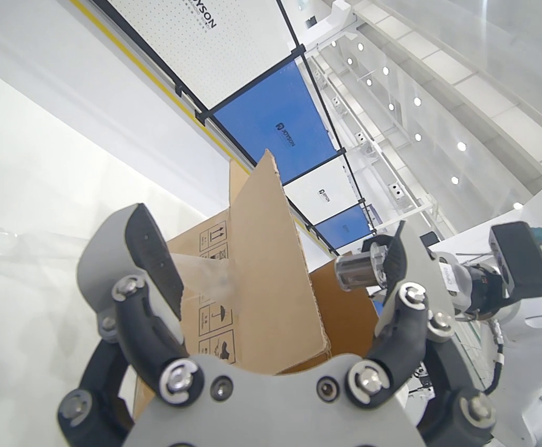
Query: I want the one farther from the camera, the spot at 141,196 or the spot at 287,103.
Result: the spot at 287,103
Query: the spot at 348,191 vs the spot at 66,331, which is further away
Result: the spot at 348,191
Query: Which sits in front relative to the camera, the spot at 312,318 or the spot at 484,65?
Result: the spot at 312,318
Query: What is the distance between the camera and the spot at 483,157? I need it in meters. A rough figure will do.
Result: 6.6 meters
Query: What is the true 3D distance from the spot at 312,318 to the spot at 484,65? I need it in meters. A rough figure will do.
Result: 9.0 meters
